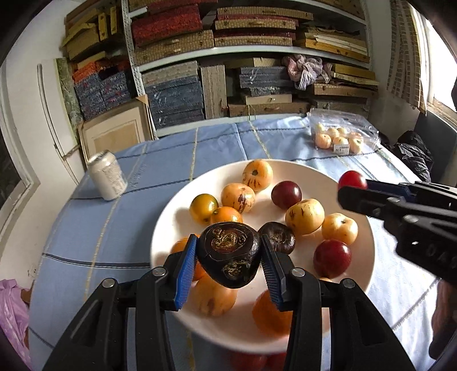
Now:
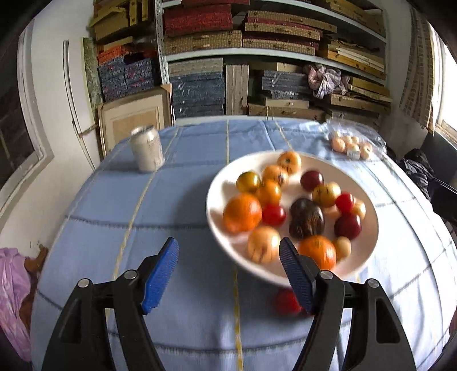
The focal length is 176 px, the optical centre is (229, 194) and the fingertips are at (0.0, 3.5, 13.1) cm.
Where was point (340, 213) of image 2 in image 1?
[321, 241]
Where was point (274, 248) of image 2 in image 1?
[224, 299]
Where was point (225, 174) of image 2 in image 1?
[180, 199]
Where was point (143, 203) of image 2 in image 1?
[104, 237]
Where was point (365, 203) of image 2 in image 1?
[357, 220]
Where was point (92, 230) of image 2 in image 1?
[62, 268]
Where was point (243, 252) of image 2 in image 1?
[191, 303]
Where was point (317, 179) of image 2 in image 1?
[292, 193]
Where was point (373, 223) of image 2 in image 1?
[367, 243]
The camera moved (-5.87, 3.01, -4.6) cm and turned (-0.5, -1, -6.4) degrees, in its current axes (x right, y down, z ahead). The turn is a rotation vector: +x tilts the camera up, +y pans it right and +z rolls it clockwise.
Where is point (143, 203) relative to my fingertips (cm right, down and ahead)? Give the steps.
Same point in image 1: (104, 237)
Lens distortion: too large to triangulate
Estimated depth ≈ 27.9 cm
Right of the camera ≈ -14.9 cm
Down from the camera ≈ 1.7 cm
Offset = (right, down, depth) - fingertips = (-14.9, 1.7, 27.9) - (0.0, 3.5, 13.1) = (-14.9, -1.8, 14.8) cm
Between the fingers? no
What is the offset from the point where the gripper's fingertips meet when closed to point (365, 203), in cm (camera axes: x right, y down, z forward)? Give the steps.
Same point in image 1: (357, 220)
Lens distortion: too large to triangulate
Estimated depth ≈ 21.9 cm
Right of the camera ≈ 21.9 cm
Down from the camera ≈ 1.4 cm
Offset = (right, down, depth) - fingertips = (21.9, 1.4, 21.9) - (0.0, 3.5, 13.1) = (21.9, -2.1, 8.8) cm
Between the fingers? no
